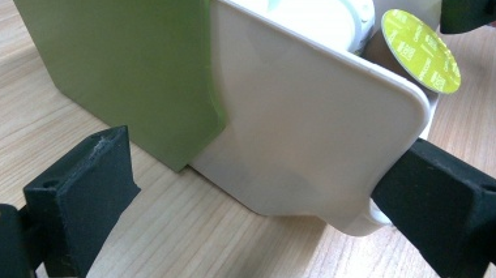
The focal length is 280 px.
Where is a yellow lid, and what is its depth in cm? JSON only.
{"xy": [419, 50], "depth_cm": 14.3}
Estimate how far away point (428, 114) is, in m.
0.065
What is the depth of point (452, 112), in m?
0.232
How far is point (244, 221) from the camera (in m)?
0.160
